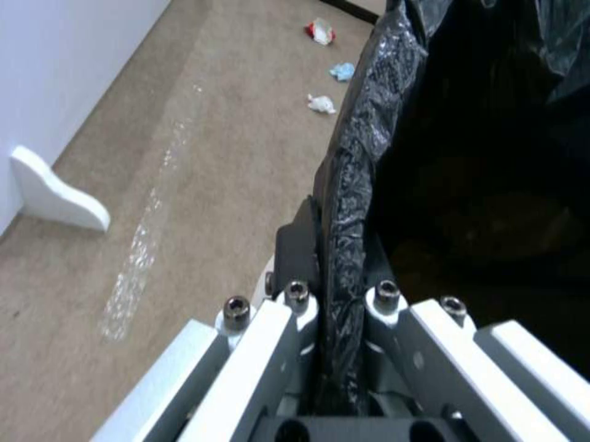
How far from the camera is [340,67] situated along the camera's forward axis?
1.32 meters

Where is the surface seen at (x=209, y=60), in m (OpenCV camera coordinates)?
(-0.302, -0.424, 1.060)

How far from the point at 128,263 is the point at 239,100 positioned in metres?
0.57

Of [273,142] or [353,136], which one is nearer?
[353,136]

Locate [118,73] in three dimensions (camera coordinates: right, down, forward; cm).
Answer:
(-50.9, -31.7, 86.1)

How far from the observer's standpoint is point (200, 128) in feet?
2.76

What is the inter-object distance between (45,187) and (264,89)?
709 millimetres

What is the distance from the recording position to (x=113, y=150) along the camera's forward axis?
0.70m

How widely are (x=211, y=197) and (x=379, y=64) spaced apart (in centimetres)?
65.3

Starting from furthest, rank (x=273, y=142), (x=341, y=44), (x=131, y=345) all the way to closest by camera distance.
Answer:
(x=341, y=44)
(x=273, y=142)
(x=131, y=345)

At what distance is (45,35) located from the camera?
1.740 ft

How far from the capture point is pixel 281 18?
1.50 meters

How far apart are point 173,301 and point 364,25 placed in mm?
1766

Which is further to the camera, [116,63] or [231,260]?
[116,63]

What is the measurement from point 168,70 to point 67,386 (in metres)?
0.75

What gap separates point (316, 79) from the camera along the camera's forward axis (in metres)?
1.24

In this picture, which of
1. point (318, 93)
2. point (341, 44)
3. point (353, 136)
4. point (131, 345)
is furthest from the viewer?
point (341, 44)

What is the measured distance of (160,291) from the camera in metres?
0.55

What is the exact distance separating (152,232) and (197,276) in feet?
0.40

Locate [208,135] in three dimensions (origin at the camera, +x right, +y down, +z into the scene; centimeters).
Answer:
(-24.0, -17.7, 83.6)

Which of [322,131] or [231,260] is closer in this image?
[231,260]

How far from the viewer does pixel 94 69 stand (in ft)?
2.32

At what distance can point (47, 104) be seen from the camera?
0.56 m
